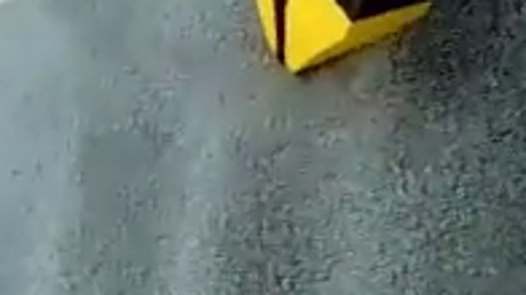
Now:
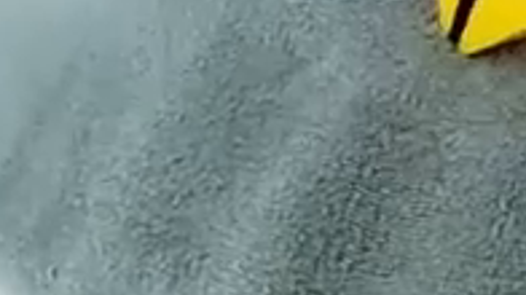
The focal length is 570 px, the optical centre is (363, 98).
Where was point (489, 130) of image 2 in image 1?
[356, 209]
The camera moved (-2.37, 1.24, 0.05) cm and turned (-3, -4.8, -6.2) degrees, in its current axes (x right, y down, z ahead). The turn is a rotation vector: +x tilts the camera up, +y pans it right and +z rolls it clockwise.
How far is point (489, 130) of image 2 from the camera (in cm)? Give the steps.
Same point in image 1: (356, 209)
Lens distortion: small
Corrected for the turn = (356, 209) rotated by (3, 4.8, 6.2) degrees = (393, 180)
Shift in x = 393 - 489 = -96 px
Pixels from centre = 393 - 363 = 30 px
Depth = (focal length · move right - pixels from centre · move ahead) / shift = (570 · (-2.37) - 30 · 0.05) / (-96) = (-1350.9 - 1.5) / (-96) = -1352.4 / (-96) = 14.1 cm
